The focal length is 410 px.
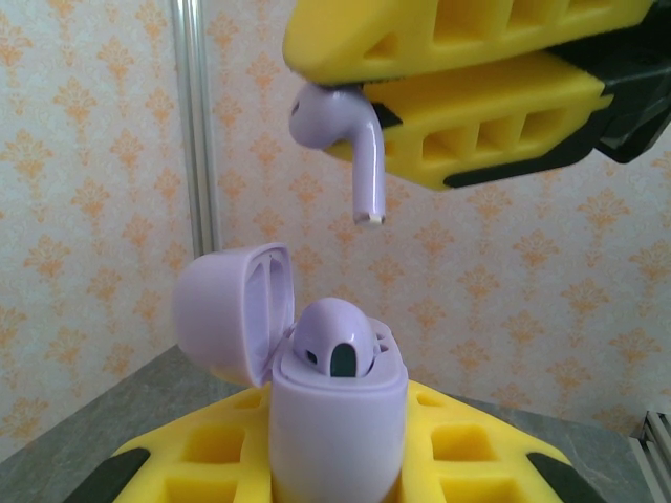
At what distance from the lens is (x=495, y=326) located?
62.6 centimetres

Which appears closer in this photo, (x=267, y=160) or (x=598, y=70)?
(x=598, y=70)

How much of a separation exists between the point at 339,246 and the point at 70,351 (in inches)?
16.29

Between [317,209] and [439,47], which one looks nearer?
[439,47]

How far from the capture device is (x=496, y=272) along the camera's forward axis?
60.4 centimetres

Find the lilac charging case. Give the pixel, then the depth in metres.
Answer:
(338,419), 0.052 metres

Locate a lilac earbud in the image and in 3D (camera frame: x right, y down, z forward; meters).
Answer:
(338, 121), at (0.001, -0.024, 0.077)

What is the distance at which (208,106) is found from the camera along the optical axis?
69.1 cm

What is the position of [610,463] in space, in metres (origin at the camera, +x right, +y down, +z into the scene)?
(0.335, 0.253, 0.489)

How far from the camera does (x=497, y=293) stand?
0.612 m

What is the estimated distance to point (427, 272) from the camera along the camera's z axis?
643 mm

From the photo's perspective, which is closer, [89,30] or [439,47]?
[439,47]

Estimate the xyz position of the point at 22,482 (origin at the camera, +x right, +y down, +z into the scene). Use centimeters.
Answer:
(-34.2, 25.5, 45.5)

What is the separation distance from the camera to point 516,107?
8.7 cm

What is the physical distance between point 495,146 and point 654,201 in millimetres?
554

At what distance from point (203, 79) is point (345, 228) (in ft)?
1.118

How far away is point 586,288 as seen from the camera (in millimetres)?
565

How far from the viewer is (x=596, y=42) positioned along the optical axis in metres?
0.094
